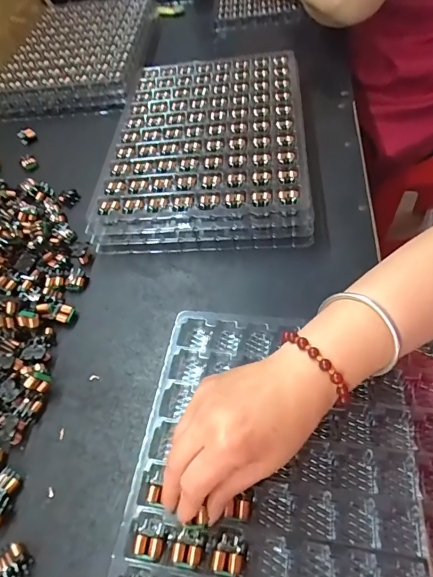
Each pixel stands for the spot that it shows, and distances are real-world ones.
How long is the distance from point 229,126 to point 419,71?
41.0 centimetres

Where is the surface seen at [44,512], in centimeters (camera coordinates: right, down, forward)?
(-13.2, 17.2, 30.9)

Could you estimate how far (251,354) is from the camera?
36.0 centimetres

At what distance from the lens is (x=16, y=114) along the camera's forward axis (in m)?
0.673

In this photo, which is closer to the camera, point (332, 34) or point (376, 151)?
point (332, 34)

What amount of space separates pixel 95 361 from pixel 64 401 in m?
0.044

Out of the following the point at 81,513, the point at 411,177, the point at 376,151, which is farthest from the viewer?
the point at 411,177

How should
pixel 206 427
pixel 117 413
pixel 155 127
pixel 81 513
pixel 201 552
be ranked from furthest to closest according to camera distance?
pixel 155 127, pixel 117 413, pixel 81 513, pixel 201 552, pixel 206 427

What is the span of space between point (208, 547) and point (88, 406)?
0.154 metres

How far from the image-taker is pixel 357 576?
0.262 metres

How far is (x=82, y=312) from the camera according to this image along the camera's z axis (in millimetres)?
419

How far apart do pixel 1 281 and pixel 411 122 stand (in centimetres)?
69.3

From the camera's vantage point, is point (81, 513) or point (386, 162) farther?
point (386, 162)

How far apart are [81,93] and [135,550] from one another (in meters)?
0.635

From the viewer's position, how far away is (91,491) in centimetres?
31.5

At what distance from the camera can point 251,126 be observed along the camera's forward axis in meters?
0.504

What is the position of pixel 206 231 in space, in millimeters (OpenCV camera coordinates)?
(-11, -61, 432)

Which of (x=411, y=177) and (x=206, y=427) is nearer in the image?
(x=206, y=427)

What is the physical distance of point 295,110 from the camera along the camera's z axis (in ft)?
1.709

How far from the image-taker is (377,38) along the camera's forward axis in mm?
654

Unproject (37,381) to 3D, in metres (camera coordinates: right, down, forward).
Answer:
(-0.155, 0.080, 0.348)

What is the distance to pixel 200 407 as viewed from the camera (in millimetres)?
252

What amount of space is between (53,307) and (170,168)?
0.675 feet
